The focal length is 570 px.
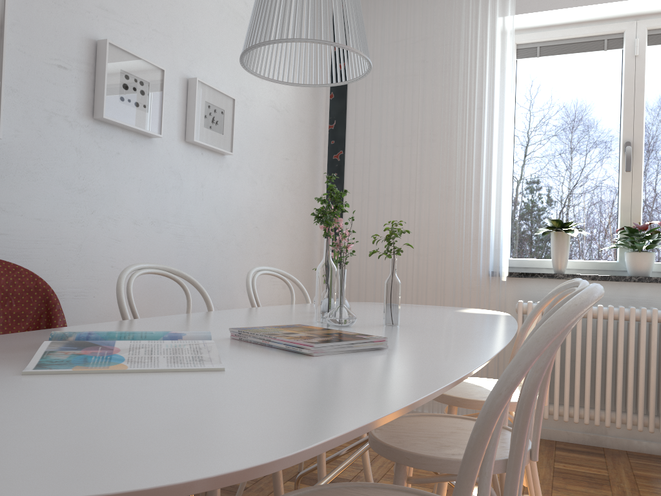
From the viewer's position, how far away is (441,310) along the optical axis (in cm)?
222

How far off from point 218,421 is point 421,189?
9.94 ft

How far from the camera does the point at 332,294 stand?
1.57m

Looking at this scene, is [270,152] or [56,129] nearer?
[56,129]

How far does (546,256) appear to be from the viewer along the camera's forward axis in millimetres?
3505

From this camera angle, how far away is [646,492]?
248 centimetres

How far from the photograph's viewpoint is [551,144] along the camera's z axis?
3512 mm

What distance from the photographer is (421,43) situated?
3.52m

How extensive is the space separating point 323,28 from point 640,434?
2804 millimetres

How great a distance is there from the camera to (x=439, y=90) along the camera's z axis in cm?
346

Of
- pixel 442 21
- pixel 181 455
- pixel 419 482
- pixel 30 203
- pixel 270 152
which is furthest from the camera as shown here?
pixel 442 21

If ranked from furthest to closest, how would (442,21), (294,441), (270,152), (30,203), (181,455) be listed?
(442,21) > (270,152) > (30,203) > (294,441) > (181,455)

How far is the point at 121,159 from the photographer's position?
211 cm

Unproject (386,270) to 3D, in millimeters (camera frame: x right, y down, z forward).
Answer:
(351, 76, 3560)

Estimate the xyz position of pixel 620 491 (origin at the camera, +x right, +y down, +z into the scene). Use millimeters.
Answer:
(1258, 1012, 2487)

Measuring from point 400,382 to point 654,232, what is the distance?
9.64 feet

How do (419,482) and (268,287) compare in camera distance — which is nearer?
(419,482)

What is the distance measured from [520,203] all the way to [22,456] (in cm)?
347

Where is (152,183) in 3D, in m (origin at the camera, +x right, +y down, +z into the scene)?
(-0.71, -0.30, 2.27)

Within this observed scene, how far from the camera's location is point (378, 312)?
2.04 metres

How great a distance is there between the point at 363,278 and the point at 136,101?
190cm

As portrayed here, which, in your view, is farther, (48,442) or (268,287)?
(268,287)

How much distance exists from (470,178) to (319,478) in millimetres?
2013
